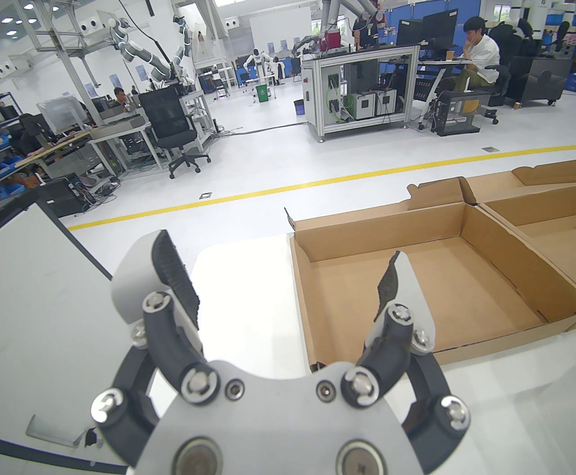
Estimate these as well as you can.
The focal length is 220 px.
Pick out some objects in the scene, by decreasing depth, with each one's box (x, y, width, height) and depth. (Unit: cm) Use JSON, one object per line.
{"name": "green trash bin", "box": [256, 84, 13, 19], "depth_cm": 521.9}
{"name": "whiteboard", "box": [250, 7, 62, 47], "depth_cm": 460.8}
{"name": "blue bin", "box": [294, 99, 11, 17], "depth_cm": 394.9}
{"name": "black computer monitor", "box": [91, 97, 18, 16], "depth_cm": 343.6}
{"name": "black office chair", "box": [139, 87, 72, 92], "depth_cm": 275.5}
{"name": "black computer tower", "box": [36, 174, 54, 44], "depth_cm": 263.8}
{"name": "black computer monitor", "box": [396, 19, 27, 27], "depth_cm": 243.7}
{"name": "metal frame workbench", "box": [302, 45, 118, 97], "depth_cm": 224.8}
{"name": "black computer monitor", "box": [422, 9, 36, 48], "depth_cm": 206.9}
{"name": "open cardboard box", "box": [291, 179, 285, 188], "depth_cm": 30.1}

